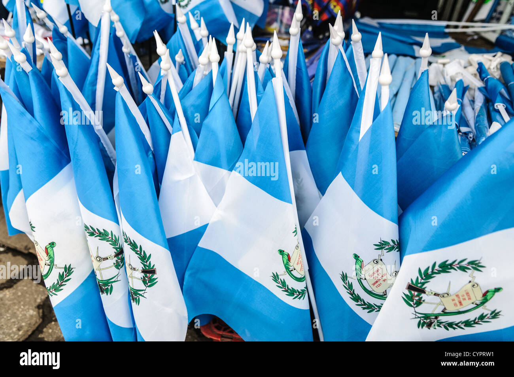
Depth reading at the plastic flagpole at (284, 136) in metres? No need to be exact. 0.74 meters
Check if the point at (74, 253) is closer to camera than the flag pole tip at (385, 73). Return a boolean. false
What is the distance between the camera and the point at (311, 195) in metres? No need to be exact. 0.84 meters
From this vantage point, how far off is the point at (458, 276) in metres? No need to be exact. 0.68 meters
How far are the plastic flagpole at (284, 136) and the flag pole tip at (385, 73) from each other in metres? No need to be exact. 0.16 meters
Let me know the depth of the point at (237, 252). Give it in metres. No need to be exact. 0.80 meters
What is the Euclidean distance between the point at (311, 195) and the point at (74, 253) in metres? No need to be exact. 0.39 meters
